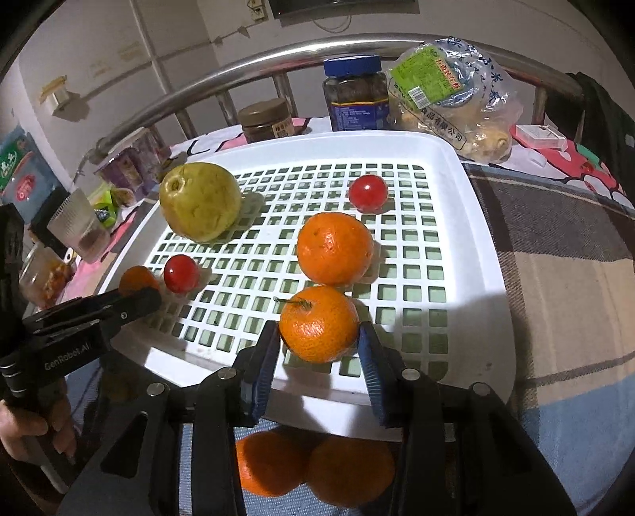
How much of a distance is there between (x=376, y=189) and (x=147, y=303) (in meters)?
0.186

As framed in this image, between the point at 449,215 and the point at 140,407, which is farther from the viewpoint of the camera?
the point at 449,215

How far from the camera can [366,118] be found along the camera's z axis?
21.9 cm

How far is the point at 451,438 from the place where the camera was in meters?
0.064

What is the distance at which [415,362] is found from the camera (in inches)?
4.44

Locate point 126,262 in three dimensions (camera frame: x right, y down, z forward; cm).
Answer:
(-19.1, -0.3, 19.3)

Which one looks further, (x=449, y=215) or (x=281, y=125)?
(x=281, y=125)

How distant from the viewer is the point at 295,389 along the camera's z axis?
11.5cm

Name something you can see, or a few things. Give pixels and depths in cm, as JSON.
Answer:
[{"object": "stemmed mandarin", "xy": [319, 323], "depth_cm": 10.4}, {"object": "white slotted tray", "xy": [476, 222], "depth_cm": 12.9}]

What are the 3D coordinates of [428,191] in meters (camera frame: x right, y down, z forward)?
(0.097, -0.064, 0.187)

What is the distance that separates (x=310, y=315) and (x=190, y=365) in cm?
6.9

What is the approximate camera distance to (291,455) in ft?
0.286

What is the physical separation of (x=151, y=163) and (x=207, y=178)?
0.297 m

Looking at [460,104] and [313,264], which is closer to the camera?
[313,264]

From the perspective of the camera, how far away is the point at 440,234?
15.8 centimetres

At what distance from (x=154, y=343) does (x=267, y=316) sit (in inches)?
3.70

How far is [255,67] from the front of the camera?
1.137 feet

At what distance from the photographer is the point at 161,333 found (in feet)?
0.511
